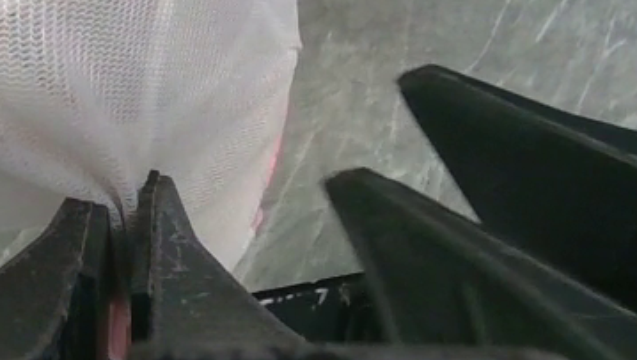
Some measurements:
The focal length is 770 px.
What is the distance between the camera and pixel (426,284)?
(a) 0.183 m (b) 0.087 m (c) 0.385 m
(a)
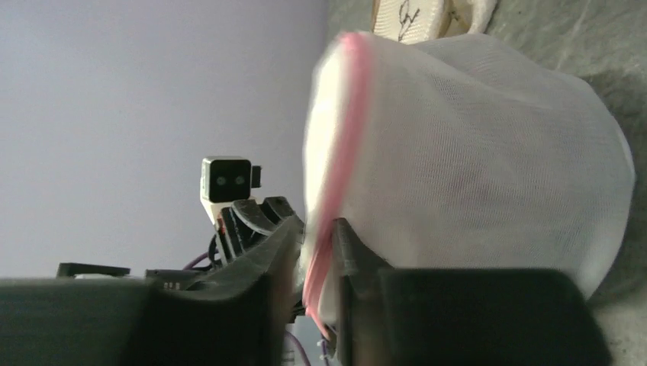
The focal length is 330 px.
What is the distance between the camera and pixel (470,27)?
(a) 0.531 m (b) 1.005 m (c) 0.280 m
(c)
